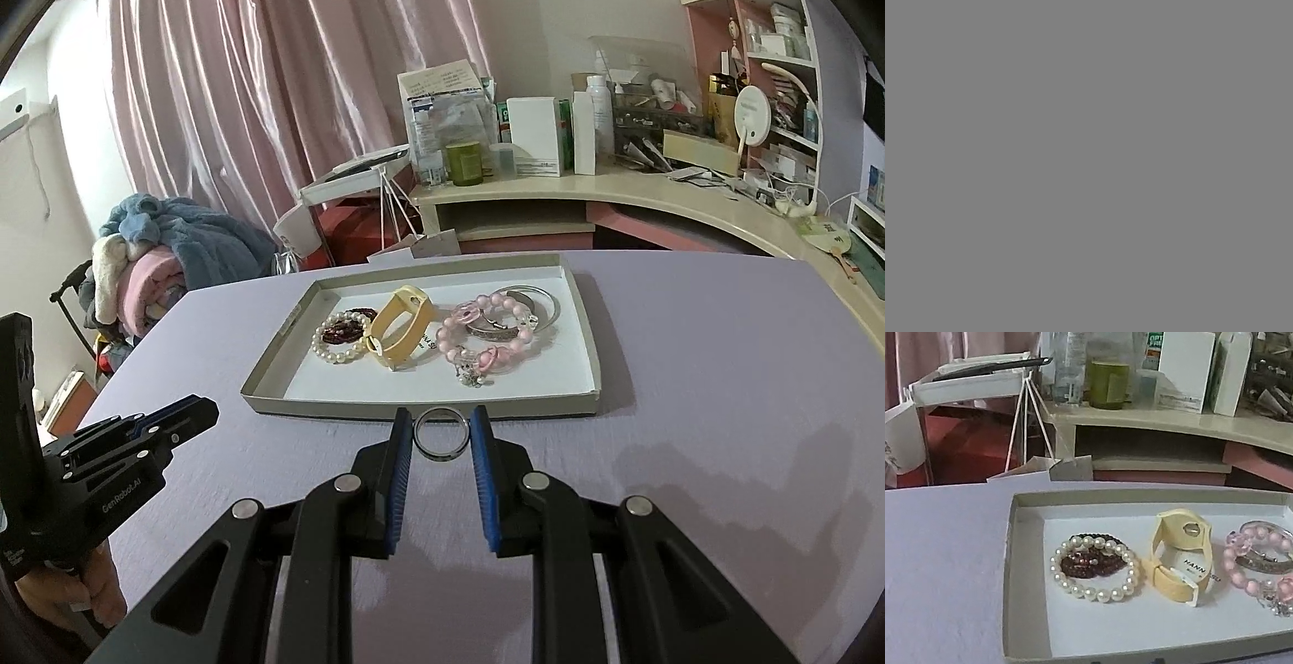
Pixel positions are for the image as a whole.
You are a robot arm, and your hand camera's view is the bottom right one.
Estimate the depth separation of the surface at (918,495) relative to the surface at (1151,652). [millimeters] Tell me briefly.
About 213mm further away.

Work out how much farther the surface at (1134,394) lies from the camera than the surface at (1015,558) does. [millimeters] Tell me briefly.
Looks like 500mm.

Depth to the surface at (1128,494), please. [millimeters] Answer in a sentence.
That's 367mm.

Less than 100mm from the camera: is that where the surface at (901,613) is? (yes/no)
No

